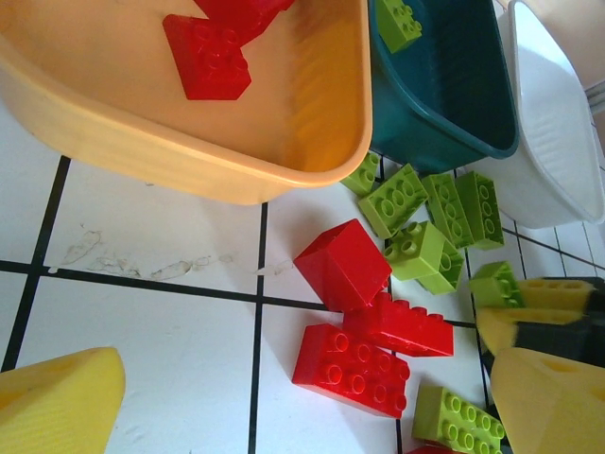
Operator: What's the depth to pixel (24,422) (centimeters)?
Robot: About 6.3 centimeters from the camera.
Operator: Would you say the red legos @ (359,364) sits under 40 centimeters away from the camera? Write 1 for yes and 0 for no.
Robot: 1
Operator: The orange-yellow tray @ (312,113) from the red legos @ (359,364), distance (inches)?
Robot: Around 5.7 inches, point to point.
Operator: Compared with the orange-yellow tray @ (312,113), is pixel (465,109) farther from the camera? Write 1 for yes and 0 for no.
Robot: 1
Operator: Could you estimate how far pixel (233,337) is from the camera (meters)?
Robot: 0.184 meters, roughly.
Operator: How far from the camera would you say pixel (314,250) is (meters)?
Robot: That's 0.204 meters.
